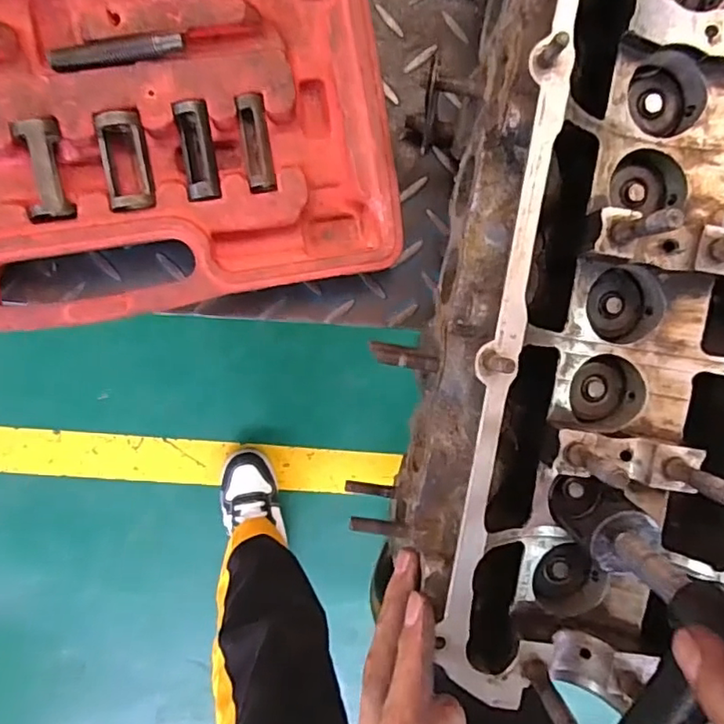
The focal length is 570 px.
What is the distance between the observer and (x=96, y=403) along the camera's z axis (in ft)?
3.40

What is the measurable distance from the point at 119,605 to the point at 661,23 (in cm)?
121.6

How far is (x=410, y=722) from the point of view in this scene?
21.7cm

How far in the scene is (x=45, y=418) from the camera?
3.454ft

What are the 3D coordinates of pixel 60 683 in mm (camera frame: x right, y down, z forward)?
(-579, 618, 1103)

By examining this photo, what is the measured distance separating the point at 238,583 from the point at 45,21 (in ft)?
2.47

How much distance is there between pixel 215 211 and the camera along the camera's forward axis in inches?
12.34

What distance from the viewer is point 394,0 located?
0.34 metres

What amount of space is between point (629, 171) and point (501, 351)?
11.0cm

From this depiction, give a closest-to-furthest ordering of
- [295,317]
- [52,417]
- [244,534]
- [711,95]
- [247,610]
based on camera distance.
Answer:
1. [711,95]
2. [295,317]
3. [247,610]
4. [244,534]
5. [52,417]

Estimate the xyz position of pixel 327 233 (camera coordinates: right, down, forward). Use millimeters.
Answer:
(-21, -77, 345)

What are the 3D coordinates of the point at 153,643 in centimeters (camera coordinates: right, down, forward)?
(-41.9, 56.7, 115.4)

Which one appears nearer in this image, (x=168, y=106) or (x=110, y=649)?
(x=168, y=106)

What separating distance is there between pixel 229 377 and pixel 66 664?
2.094 feet

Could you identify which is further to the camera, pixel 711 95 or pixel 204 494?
pixel 204 494

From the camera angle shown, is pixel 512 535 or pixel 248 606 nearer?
pixel 512 535

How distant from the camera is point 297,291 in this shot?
351 mm

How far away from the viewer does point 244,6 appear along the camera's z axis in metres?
0.30

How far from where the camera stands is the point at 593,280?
25.0cm

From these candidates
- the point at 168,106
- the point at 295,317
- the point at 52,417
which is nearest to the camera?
the point at 168,106

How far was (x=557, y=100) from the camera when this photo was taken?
219 mm

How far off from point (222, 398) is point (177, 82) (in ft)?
2.64

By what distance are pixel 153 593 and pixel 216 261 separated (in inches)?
39.62
